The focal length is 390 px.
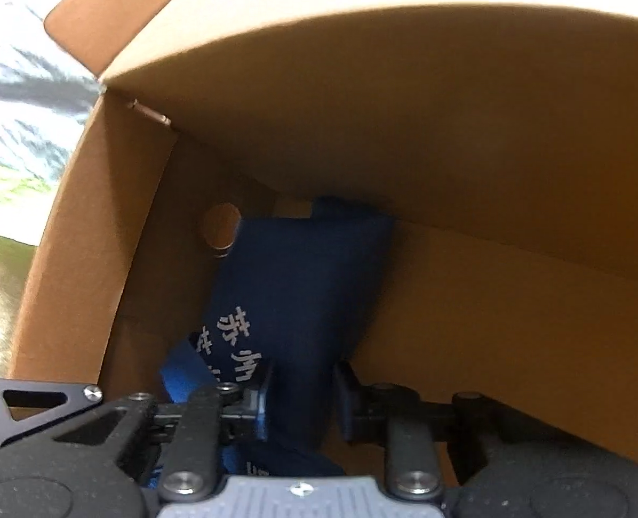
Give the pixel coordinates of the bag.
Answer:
(305, 272)

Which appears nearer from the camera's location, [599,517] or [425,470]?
[599,517]

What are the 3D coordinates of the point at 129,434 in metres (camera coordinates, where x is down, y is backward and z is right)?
(0.035, -0.067, -0.038)

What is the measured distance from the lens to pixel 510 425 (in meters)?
0.073

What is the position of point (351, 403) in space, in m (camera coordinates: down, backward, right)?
(0.038, -0.098, 0.009)

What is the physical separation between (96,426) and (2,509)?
0.035 m

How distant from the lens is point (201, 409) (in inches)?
3.27

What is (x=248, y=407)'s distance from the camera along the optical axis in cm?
9.5

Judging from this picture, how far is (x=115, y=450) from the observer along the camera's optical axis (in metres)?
0.060

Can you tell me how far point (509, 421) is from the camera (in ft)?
0.242

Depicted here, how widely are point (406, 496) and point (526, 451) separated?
25mm

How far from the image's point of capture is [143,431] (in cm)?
7.4

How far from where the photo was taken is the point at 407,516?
4.7 centimetres

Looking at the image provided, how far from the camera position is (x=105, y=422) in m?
0.073

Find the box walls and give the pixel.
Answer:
[524,144]
